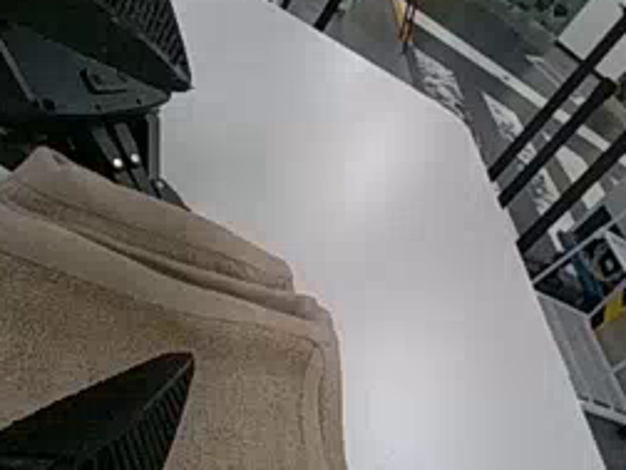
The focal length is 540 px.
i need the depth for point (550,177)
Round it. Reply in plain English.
It's 376 centimeters away.

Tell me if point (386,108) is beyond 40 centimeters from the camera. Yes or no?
Yes.

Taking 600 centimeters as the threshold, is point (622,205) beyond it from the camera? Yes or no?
No.

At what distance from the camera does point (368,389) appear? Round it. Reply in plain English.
The camera is 35 centimeters from point (368,389).

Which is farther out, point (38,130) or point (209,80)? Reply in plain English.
The more distant is point (209,80).

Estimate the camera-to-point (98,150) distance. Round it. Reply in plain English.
25 centimeters or so.

